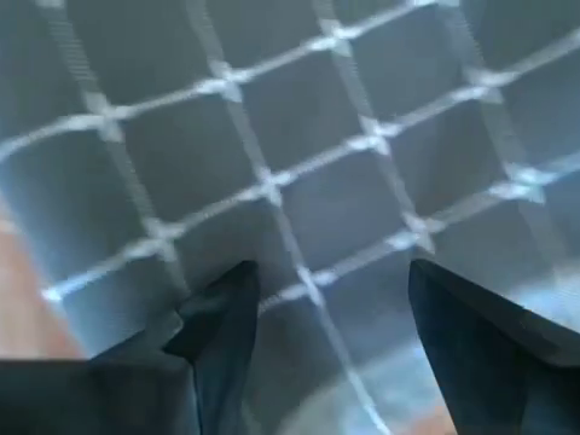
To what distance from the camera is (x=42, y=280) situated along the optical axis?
0.106m

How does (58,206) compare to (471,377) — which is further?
(58,206)

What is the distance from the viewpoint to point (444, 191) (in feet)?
0.374

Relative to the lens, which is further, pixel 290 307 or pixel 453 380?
pixel 290 307

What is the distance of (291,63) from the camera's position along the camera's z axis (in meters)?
0.112

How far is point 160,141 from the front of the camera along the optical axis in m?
0.110

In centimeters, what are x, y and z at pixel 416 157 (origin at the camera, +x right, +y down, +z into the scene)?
(3.7, -1.8, 11.4)

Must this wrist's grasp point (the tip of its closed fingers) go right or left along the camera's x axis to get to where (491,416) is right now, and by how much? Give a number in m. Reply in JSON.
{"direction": "right", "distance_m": 0.024}

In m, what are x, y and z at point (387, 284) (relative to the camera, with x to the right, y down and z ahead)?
(0.029, 0.020, 0.115)

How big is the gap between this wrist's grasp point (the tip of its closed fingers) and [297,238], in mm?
17

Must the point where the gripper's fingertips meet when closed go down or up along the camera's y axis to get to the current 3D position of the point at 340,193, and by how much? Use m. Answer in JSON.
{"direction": "up", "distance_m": 0.026}

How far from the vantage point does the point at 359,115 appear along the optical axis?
0.372 feet

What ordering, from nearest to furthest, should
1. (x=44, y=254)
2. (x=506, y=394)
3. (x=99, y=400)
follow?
(x=99, y=400) → (x=506, y=394) → (x=44, y=254)

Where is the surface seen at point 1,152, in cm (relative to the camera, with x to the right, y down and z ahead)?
(-7.6, -1.7, 10.4)

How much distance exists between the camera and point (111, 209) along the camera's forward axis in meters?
0.110

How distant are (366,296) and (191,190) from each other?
0.195 feet

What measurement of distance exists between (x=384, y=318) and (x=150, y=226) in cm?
7.3

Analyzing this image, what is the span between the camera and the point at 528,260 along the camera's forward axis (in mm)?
115

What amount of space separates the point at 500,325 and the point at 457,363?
0.017 m

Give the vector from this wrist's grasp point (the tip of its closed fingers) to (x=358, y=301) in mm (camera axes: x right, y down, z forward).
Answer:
(8, 6, 7)

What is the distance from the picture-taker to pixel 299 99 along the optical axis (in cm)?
11.3

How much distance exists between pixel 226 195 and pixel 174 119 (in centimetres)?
2.6

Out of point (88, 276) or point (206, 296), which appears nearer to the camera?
point (206, 296)

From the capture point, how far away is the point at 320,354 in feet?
0.379

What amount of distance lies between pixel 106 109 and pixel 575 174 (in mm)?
136

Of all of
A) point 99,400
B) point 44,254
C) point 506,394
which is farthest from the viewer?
point 44,254

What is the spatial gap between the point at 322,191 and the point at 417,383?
2.54 inches
